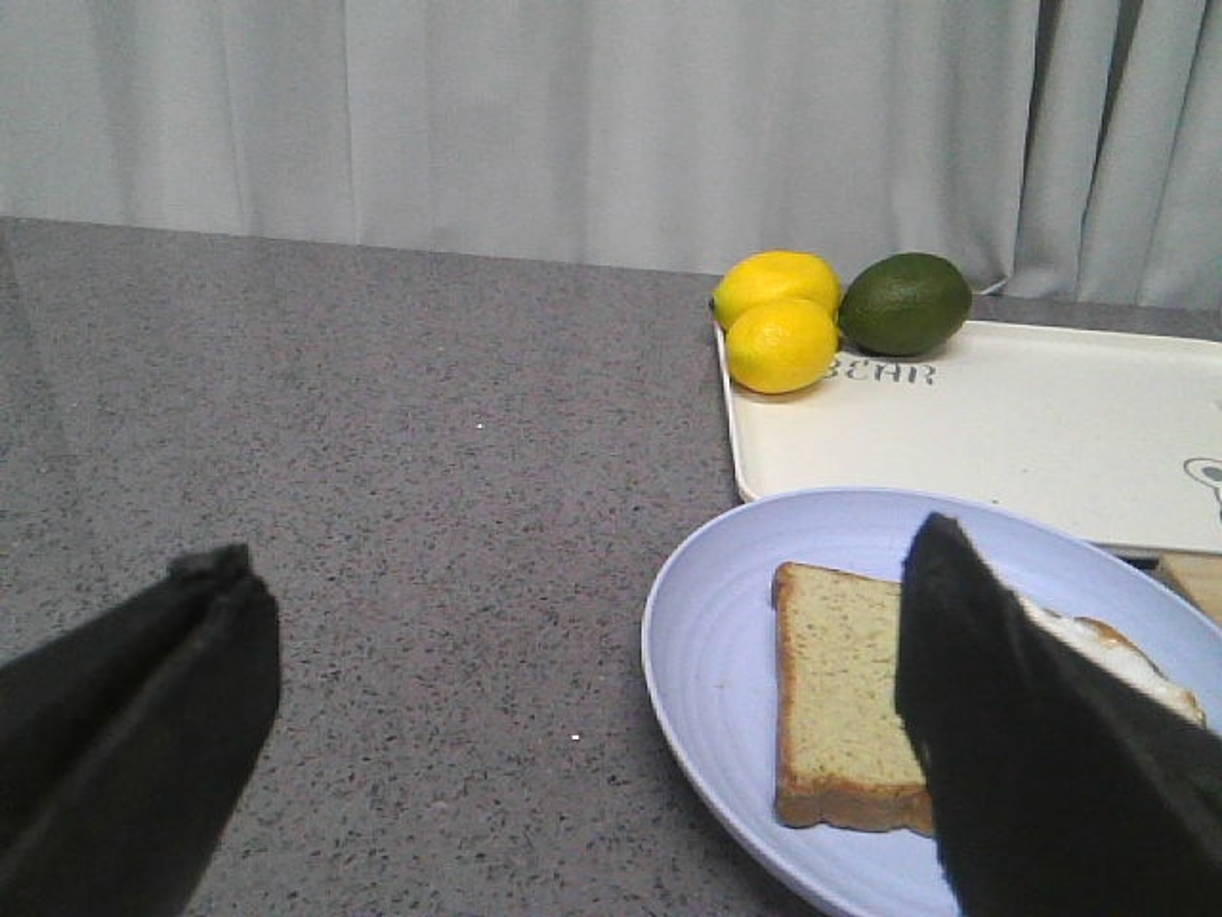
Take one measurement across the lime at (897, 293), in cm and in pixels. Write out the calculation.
Actual size ~ 6.6 cm
Endpoints: (881, 260), (926, 351)
Size in the image = sqrt((926 - 881)**2 + (351 - 260)**2) = 102 px
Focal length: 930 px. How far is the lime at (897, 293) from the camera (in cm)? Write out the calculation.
Distance from the camera = focal length * actual size / size in the image = 930 * 6.6 / 102 = 60.2 cm
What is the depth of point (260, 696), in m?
0.093
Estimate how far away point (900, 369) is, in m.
0.620
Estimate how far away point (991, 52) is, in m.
0.676
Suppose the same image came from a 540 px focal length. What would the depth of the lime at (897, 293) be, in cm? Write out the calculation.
Distance from the camera = focal length * actual size / size in the image = 540 * 6.6 / 102 = 34.9 cm
